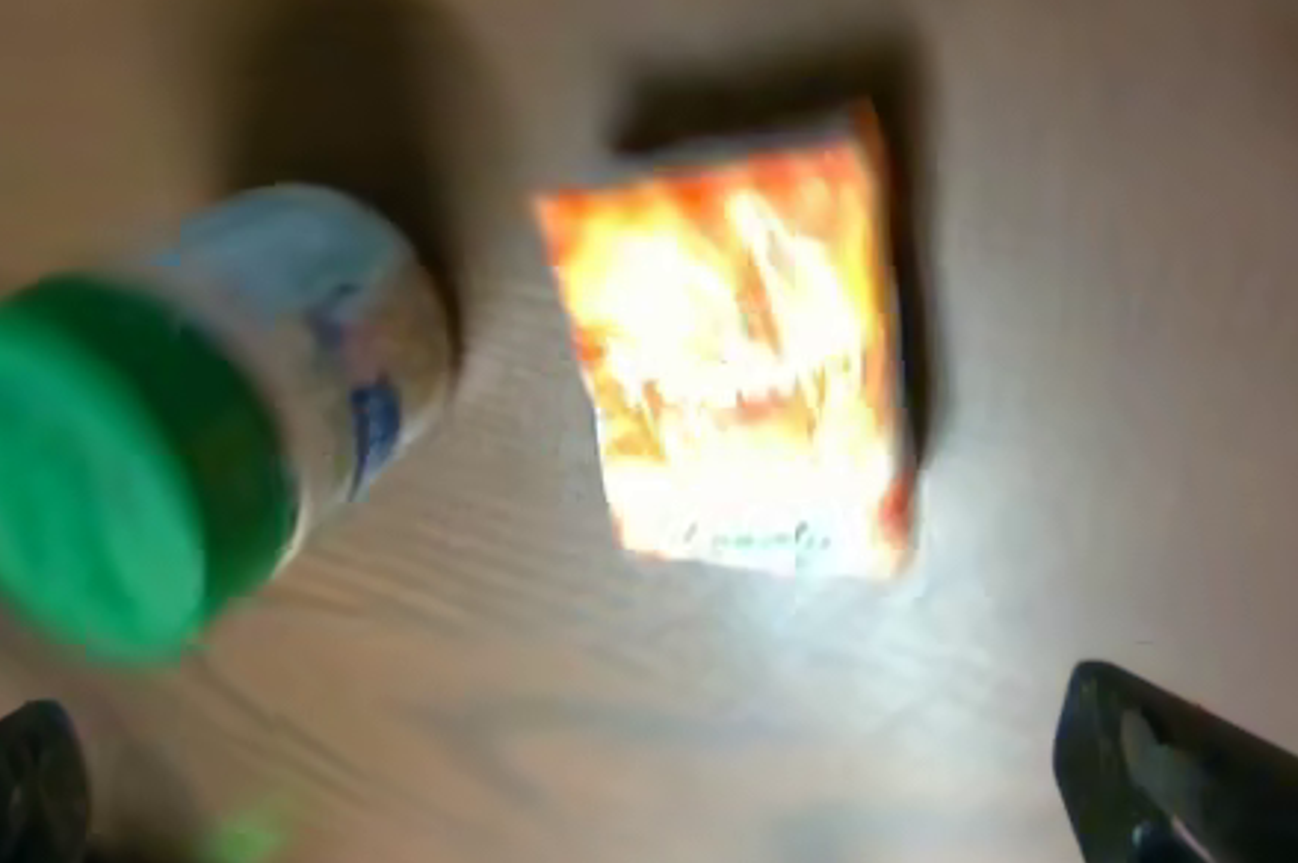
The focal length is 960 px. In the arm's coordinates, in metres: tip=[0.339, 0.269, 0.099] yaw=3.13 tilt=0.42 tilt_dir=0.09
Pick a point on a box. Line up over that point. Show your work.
Box: pixel (752, 359)
Where the gripper would land: (748, 431)
Error right in the image ≈ 0.000 m
Error up in the image ≈ 0.013 m
Image right, in the arm's axes = (cos(yaw), sin(yaw)) = (cos(3.13), sin(3.13)) = (-1.000, 0.012)
Image up, in the arm's axes = (-sin(yaw), cos(yaw)) = (-0.012, -1.000)
Move = error right × image right + error up × image up = 0.000 × (-1.000, 0.012) + 0.013 × (-0.012, -1.000) = (0.000, -0.013) m
Goal = tip + move = (0.339, 0.269) + (0.000, -0.013) = (0.339, 0.256) m
Distance to move = √(0.000² + (-0.013)²) = 0.013 m
Lined up before the move (within 0.02 m)? 0.013 < 0.02, so yes
